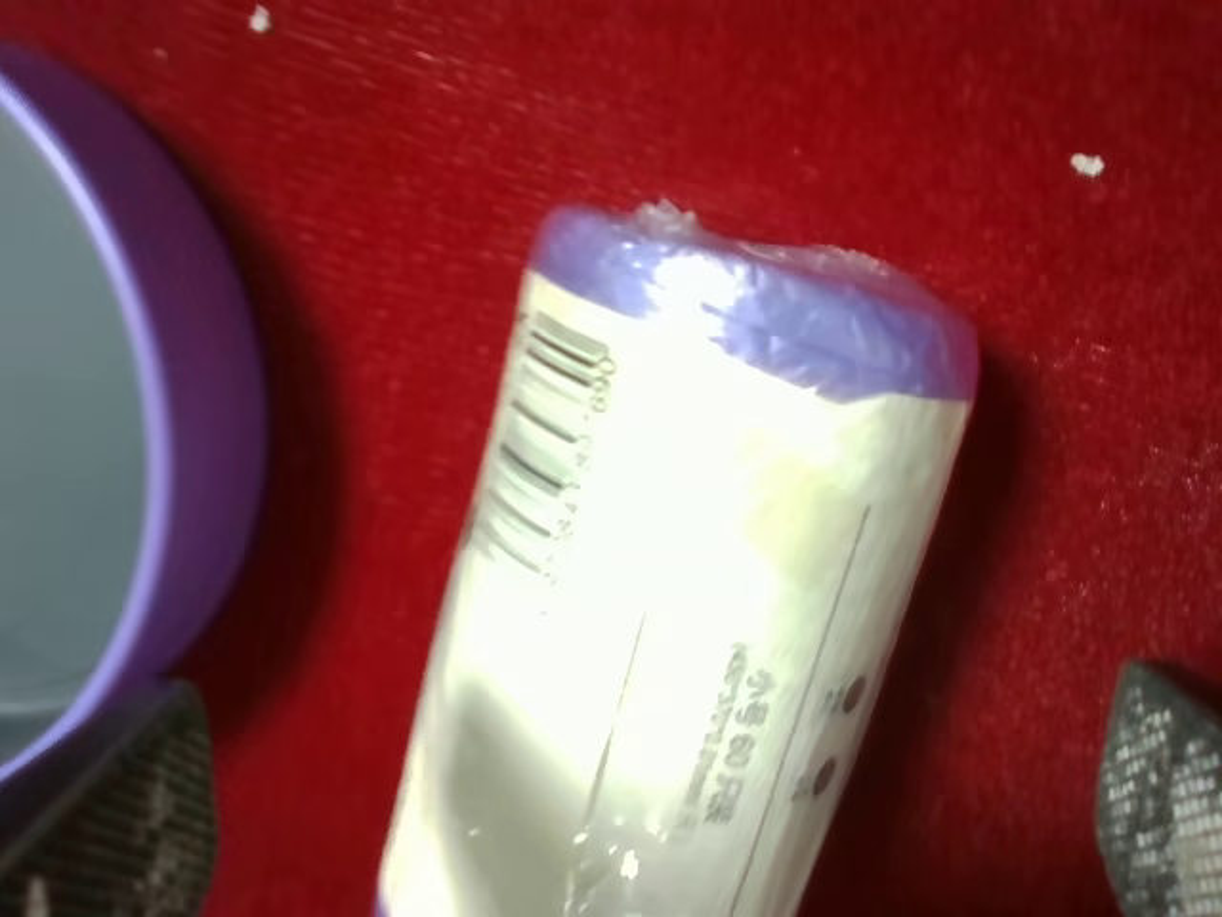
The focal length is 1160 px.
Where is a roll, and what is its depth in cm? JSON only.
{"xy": [728, 428], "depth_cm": 13.7}
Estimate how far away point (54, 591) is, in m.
0.238
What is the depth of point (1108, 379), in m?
0.186
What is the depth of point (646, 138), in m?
0.195
